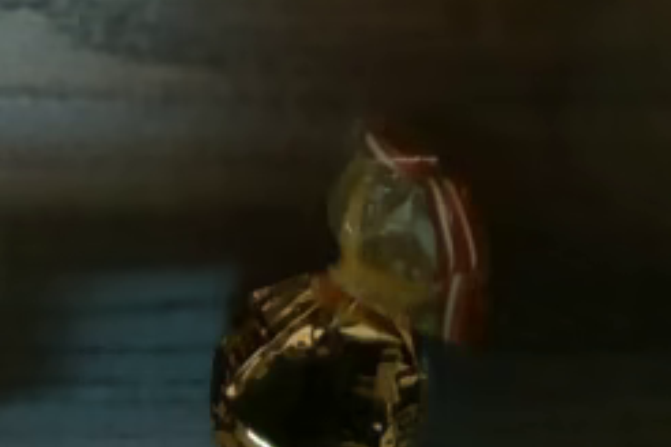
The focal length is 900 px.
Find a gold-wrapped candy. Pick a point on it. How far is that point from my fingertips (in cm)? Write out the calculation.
Where the fingertips would meet: at (338, 411), depth ≈ 9.9 cm
Gold-wrapped candy: at (320, 374), depth ≈ 9.3 cm
Ahead = object depth - fingertip depth = 9.3 - 9.9 = -0.6 cm
Right of the fingertips ≈ -0.2 cm
Down from the fingertips ≈ -0.6 cm
Distance = √(ahead² + right² + down²) = √((-0.6)² + (-0.2)² + (-0.6)²) = 0.9 cm
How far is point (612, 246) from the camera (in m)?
0.103
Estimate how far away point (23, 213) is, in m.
0.100
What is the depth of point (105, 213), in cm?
10.0
